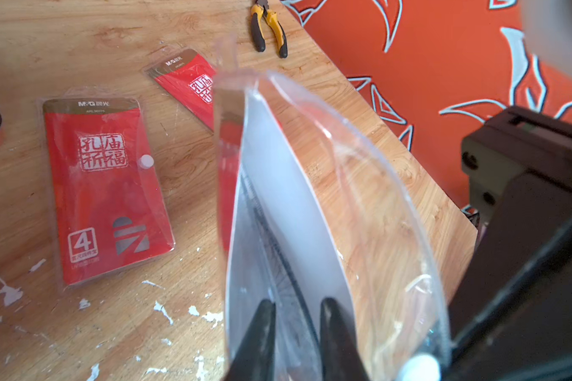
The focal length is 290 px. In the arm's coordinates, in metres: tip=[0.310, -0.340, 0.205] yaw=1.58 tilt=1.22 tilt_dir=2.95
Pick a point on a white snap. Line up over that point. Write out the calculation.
White snap: at (419, 376)
Going straight down, the gripper lands at: (179, 365)
Error right in the picture ~ 0.025 m
Error up in the picture ~ -0.016 m
Picture right, in the arm's axes = (cos(yaw), sin(yaw)) = (cos(1.58), sin(1.58)) = (-0.009, 1.000)
Picture up, in the arm's axes = (-sin(yaw), cos(yaw)) = (-1.000, -0.009)
Move = error right * picture right + error up * picture up = 0.025 * (-0.009, 1.000) + (-0.016) * (-1.000, -0.009) = (0.016, 0.025) m
New position = tip + move = (0.310, -0.340) + (0.016, 0.025) = (0.326, -0.315) m
Distance to move = sqrt(0.016**2 + 0.025**2) = 0.030 m
Already lined up (within 0.02 m)? 0.030 >= 0.02, so no
